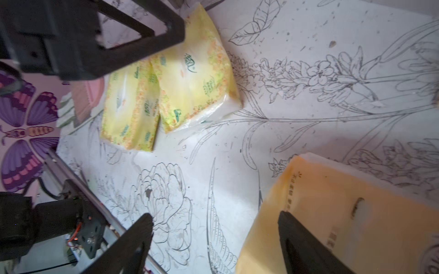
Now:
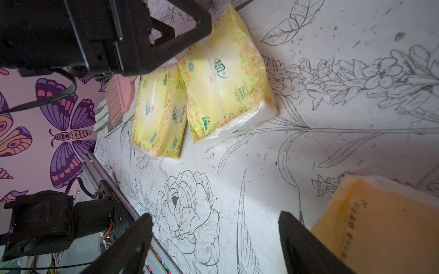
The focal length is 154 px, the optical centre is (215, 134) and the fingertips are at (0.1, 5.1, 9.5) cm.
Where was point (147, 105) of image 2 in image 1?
[118, 98]
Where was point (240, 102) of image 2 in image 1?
[208, 95]
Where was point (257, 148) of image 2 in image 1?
[225, 138]
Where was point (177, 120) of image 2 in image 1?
[150, 113]
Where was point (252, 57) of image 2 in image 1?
[218, 54]
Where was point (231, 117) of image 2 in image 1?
[200, 109]
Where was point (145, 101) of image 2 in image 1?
[116, 94]
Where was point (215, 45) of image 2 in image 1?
[186, 41]
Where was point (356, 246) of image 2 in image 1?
[293, 208]
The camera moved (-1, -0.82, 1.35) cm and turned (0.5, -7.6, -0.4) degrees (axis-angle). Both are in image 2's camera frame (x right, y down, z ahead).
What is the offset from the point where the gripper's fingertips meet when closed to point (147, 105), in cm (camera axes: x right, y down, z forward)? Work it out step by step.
In image 1: (118, 98)
Lens distortion: small
Corrected for the turn = (118, 98) rotated by (-0.5, 7.6, 0.4) degrees = (145, 101)
Disparity in y = 101 − 105 = -4 px, too small to triangulate
Depth by eye ≈ 25.1 cm
Right of the camera ≈ -11.1 cm
Down from the camera ≈ -4.4 cm
Offset = (right, down, depth) − fingertips = (-11.1, -4.4, 25.1) − (0.1, 5.1, 9.5) = (-11.2, -9.5, 15.6) cm
Between the fingers? no
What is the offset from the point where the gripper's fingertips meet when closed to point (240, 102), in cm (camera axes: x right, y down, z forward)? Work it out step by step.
In image 1: (208, 95)
Lens distortion: small
Corrected for the turn = (208, 95) rotated by (-0.5, 7.6, 0.4) degrees = (229, 96)
Disparity in x = 229 − 240 = -11 px
Pixels from centre = 229 − 215 = 14 px
Depth = (focal length × move right − pixels from centre × move ahead) / disparity = (154 × (-1) − 14 × 1.35) / (-11) = (-154 − 18.9) / (-11) = -172.9 / (-11) = 15.7 cm
Right of the camera ≈ 2.5 cm
Down from the camera ≈ -3.0 cm
Offset = (right, down, depth) − fingertips = (2.5, -3.0, 15.7) − (0.1, 5.1, 9.5) = (2.4, -8.1, 6.2) cm
Between the fingers? no
